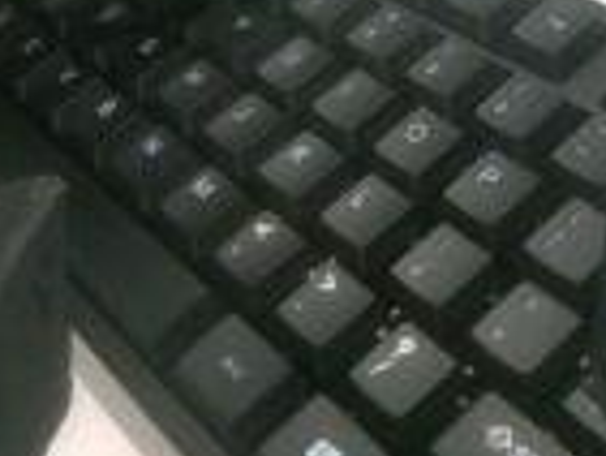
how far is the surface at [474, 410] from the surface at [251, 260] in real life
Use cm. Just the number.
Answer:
5.1
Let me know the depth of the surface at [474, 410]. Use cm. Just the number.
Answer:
15.0
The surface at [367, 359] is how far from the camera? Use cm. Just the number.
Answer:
15.9
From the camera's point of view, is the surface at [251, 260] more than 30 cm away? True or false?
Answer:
False.
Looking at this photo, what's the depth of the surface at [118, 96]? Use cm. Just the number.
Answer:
21.5
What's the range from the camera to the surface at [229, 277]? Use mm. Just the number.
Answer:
177
